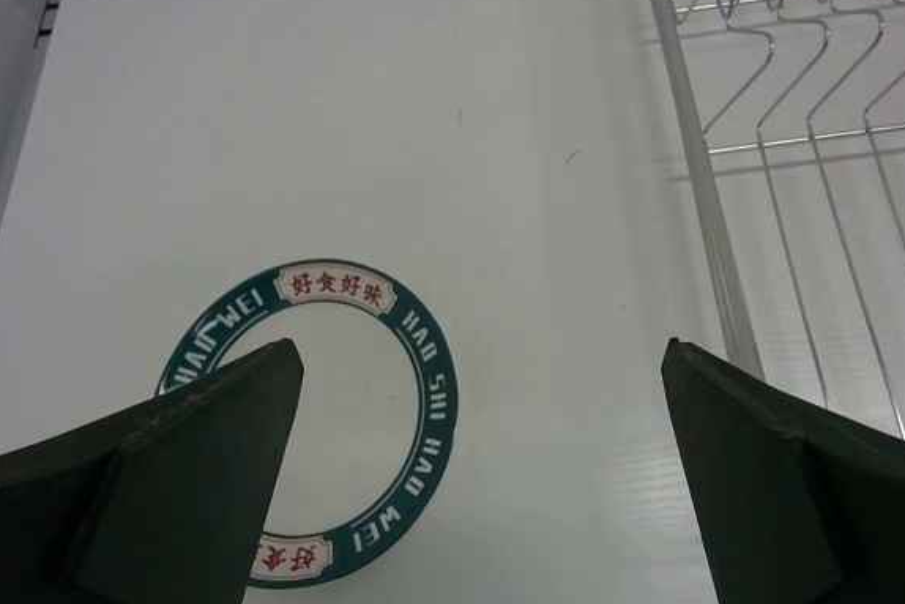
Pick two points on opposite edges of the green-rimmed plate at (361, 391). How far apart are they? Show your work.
True span ≈ 17.9 cm
Edges: (257, 274), (390, 546)
Apparent span = √((390 − 257)² + (546 − 274)²) = 303 px
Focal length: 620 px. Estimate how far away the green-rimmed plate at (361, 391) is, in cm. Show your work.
Depth = focal length × true span / apparent span = 620 × 17.9 / 303 = 36.6 cm
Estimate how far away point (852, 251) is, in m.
0.346
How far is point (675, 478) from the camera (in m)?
0.313
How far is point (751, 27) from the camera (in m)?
0.416
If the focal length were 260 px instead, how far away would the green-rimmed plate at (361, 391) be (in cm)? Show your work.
Depth = focal length × true span / apparent span = 260 × 17.9 / 303 = 15.4 cm
